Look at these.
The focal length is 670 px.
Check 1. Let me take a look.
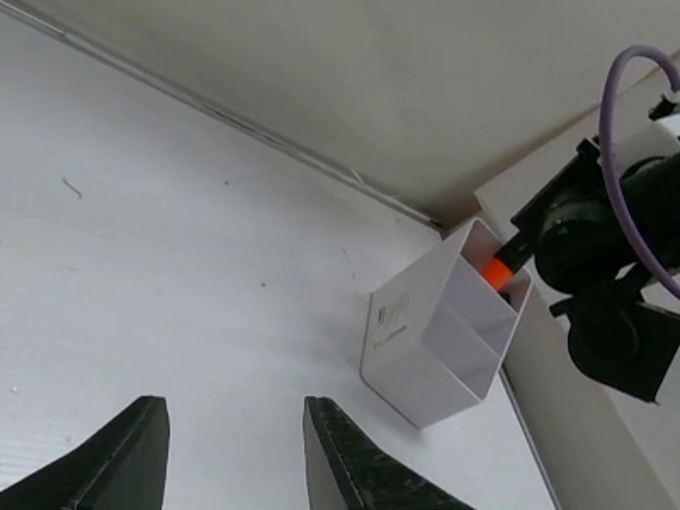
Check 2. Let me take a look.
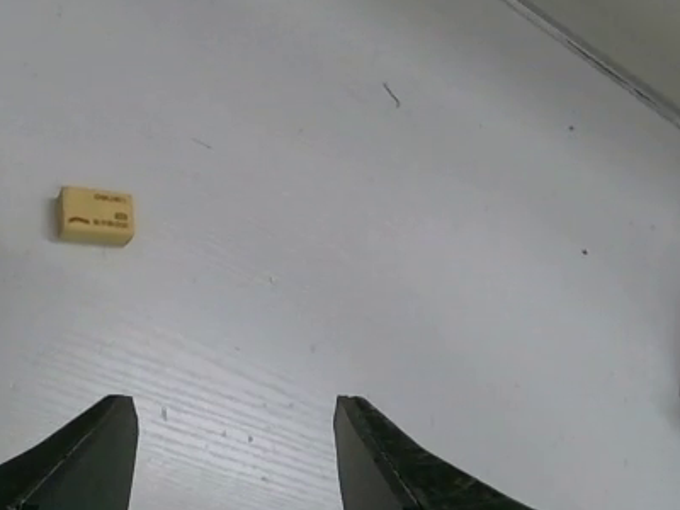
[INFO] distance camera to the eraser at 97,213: 29.9 centimeters
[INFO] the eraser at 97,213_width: 3.4 centimeters
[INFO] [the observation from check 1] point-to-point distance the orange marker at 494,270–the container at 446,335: 9.0 centimeters
